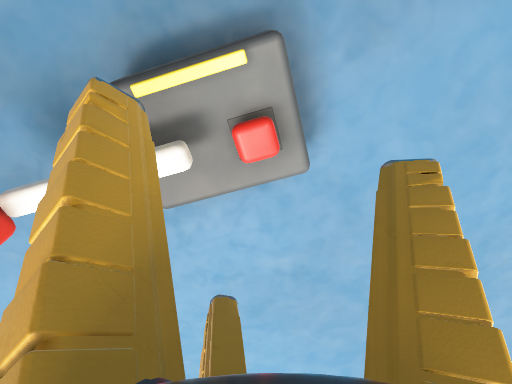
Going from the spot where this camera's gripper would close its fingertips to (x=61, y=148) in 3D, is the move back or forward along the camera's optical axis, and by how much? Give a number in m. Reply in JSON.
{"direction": "back", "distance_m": 0.058}

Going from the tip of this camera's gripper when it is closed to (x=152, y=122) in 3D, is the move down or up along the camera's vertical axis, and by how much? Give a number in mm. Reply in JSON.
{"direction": "up", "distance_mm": 64}

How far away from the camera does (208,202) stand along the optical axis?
13.25 inches

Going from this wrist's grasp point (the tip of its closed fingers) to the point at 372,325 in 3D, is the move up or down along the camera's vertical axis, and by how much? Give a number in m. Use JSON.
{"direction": "down", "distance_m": 0.023}

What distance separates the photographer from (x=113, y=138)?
78 millimetres

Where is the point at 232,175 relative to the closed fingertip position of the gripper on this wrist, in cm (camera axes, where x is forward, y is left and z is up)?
(12.3, 1.9, 2.2)

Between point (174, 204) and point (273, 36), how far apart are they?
0.17 meters

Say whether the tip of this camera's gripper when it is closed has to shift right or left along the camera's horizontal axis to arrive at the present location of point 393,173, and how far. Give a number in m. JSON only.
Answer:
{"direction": "right", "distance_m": 0.057}

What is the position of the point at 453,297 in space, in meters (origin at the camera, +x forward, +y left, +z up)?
(0.065, -0.044, -0.024)

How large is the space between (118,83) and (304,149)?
0.16m

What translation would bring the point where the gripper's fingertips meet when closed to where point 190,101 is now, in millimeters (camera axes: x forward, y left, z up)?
(89, 49, 78)

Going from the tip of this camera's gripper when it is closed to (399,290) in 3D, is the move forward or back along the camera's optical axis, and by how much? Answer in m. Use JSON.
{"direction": "back", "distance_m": 0.065}

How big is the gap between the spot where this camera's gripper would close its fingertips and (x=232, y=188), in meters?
0.13

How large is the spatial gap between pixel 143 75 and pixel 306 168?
0.15m

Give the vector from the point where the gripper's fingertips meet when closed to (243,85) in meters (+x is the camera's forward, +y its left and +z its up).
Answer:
(0.085, 0.007, 0.089)

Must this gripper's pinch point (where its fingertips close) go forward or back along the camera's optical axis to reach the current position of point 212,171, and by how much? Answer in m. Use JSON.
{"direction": "forward", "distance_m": 0.120}

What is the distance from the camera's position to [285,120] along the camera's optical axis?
0.770 feet

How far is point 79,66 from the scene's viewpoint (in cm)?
26.0

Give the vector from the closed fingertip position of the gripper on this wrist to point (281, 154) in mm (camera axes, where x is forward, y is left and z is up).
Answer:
(114, -25, 40)

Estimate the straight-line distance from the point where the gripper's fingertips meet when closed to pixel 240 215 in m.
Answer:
0.21
